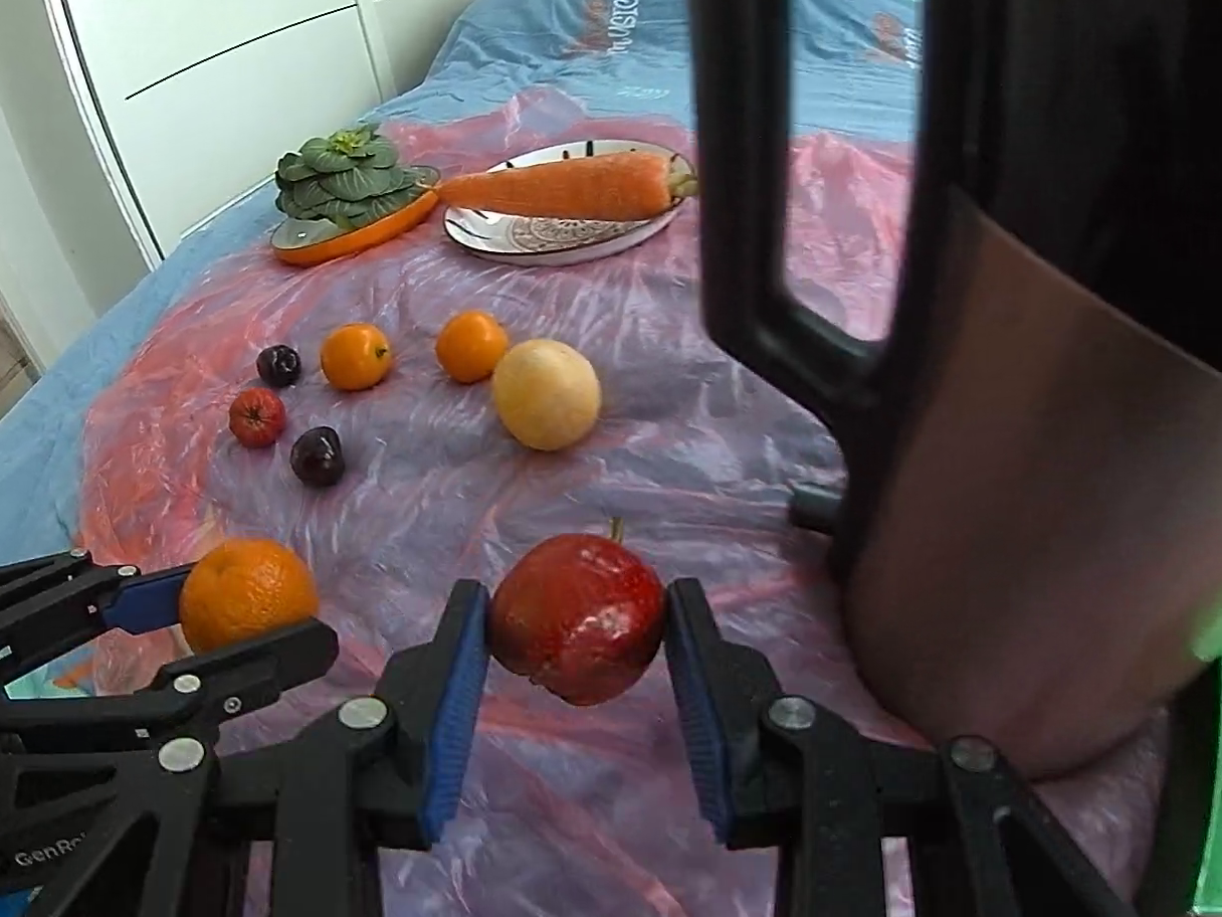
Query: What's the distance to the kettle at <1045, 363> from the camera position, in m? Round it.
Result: 0.09 m
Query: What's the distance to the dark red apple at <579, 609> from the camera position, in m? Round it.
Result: 0.10 m
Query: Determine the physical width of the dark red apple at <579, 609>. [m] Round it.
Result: 0.03 m
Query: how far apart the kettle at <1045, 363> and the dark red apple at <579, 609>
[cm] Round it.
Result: 10 cm
